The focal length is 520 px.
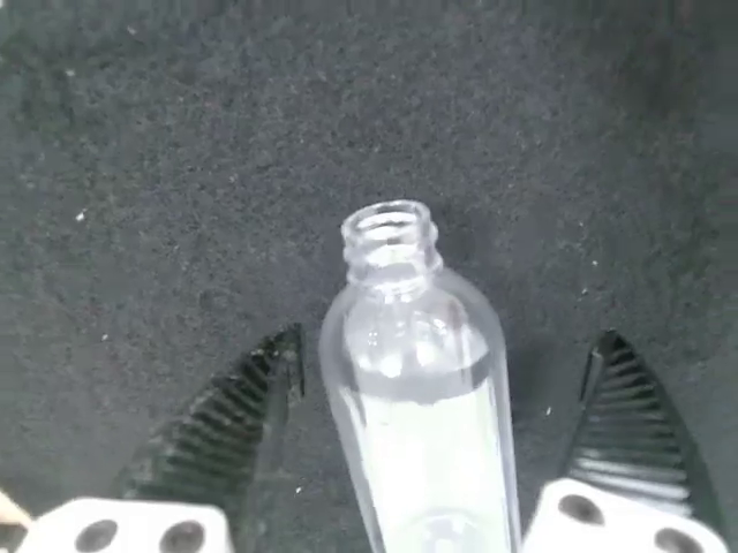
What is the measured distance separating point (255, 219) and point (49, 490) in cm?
11.4

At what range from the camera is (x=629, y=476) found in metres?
0.081

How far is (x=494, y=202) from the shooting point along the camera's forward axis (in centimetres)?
12.7

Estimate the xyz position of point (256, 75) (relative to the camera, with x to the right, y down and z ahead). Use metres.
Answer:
(-0.023, -0.043, 0.113)

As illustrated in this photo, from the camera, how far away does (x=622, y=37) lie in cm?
11.2

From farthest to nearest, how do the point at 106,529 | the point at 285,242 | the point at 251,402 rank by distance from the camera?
1. the point at 285,242
2. the point at 251,402
3. the point at 106,529

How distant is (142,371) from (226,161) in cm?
6.5

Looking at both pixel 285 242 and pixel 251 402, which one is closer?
pixel 251 402

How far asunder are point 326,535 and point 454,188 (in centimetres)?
12.4

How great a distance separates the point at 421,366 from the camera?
11.7cm

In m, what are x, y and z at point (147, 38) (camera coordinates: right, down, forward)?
(-0.045, -0.049, 0.110)

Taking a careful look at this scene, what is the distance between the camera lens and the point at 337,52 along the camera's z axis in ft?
0.367

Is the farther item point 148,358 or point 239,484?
point 148,358

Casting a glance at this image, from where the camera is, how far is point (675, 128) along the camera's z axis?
0.120 m

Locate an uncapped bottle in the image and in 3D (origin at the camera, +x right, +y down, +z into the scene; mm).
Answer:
(416, 399), at (12, 29, 118)

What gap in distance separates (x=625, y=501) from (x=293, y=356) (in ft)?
0.230

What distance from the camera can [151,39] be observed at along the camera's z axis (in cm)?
11.0

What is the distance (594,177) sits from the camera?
4.91 inches
